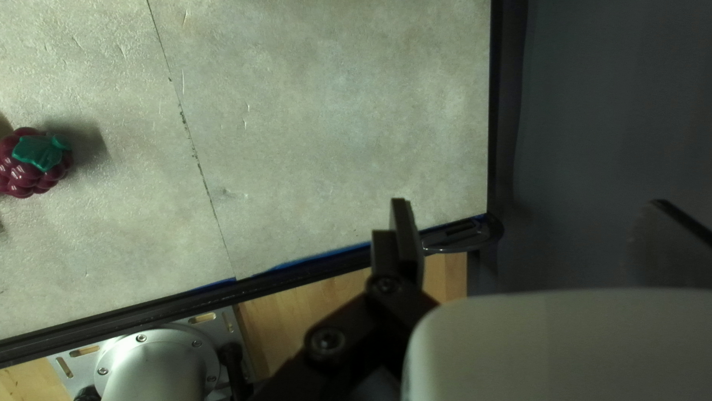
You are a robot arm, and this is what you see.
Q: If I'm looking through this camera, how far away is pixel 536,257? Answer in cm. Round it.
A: 51
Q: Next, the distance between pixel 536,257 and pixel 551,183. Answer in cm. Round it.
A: 11
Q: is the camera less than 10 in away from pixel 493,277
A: no
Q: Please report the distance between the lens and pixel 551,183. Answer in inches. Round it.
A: 18
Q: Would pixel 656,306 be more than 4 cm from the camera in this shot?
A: yes
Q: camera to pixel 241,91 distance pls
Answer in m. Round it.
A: 0.36
